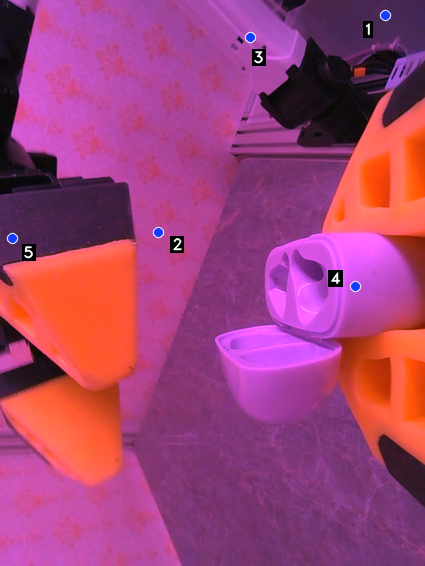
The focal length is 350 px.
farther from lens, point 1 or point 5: Point 1.
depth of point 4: 59 mm.
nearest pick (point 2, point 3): Point 3.
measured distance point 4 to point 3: 406 mm.
